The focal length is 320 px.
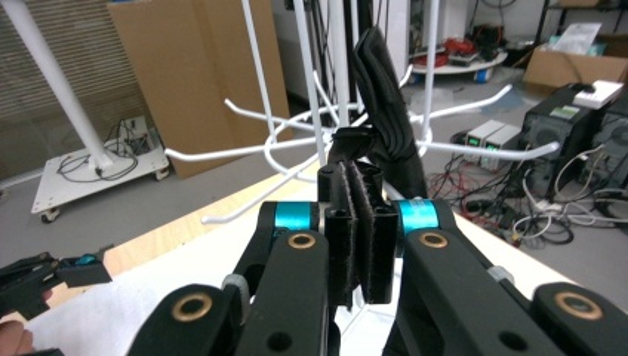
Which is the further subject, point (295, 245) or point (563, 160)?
point (563, 160)

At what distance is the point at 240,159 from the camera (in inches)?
77.80

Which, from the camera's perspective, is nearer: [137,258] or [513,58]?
[137,258]

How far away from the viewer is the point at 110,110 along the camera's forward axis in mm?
2046

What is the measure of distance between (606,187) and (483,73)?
1.496m

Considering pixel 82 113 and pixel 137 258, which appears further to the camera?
pixel 82 113

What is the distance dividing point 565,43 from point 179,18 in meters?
2.245

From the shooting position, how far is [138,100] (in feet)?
6.944

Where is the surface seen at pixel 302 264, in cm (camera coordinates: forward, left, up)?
(6.2, 0.2, -1.7)

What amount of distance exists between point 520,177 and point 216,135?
5.054 feet

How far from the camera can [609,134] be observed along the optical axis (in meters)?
1.237

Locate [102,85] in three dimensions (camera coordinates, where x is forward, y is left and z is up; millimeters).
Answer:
(1967, 1297, 567)

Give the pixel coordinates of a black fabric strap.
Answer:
(385, 111)

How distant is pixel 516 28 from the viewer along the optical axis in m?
2.774

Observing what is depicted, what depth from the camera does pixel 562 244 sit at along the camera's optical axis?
45.83 inches

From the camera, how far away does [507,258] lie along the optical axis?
0.376 metres

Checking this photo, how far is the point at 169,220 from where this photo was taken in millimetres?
1566

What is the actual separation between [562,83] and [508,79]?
55.4 cm
